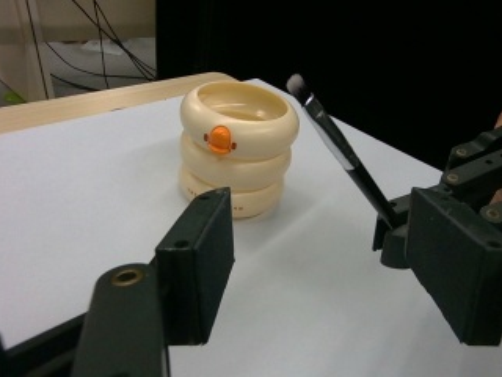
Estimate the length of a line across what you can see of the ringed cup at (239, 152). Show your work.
True span ≈ 12.9 cm
Edges: (239, 82), (239, 217)
Span in the image = 217 - 82 = 135 px
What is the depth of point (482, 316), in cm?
7.3
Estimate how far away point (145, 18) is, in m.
1.453
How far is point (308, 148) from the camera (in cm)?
45.6
